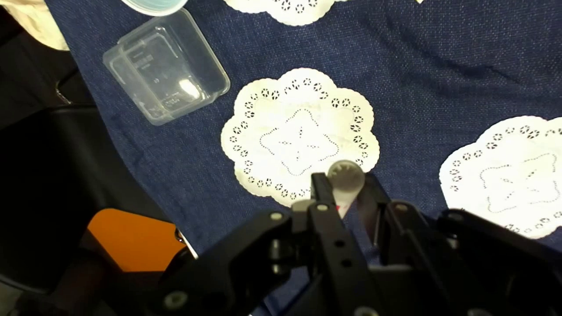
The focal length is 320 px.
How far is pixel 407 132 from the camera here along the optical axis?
0.469 m

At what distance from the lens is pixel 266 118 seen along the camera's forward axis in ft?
1.616

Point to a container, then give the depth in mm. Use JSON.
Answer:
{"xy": [167, 67], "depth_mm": 419}

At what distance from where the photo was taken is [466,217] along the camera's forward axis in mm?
119

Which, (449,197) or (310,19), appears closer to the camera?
(310,19)

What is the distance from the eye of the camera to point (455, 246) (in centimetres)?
11.6

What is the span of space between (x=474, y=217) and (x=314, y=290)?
71mm

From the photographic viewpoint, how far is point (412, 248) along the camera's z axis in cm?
9.7

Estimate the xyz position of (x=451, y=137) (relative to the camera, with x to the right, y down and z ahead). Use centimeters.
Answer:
(24.1, -3.0, 46.3)

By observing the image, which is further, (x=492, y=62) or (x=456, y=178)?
(x=456, y=178)

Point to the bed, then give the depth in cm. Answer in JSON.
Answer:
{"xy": [430, 101], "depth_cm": 43.7}

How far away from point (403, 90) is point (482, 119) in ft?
0.379

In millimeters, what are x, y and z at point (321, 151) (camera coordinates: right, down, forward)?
(59, -12, 510)

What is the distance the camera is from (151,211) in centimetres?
100.9

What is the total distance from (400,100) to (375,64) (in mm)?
62

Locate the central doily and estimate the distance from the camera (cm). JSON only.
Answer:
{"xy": [294, 131], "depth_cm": 50.0}

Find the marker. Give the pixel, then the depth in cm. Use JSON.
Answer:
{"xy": [346, 176], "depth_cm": 16.1}

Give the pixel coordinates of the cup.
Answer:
(155, 5)

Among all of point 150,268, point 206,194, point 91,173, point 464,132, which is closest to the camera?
point 464,132

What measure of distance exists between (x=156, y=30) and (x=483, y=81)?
41.6 centimetres

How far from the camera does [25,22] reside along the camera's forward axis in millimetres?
647

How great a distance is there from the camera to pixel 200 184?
594 mm
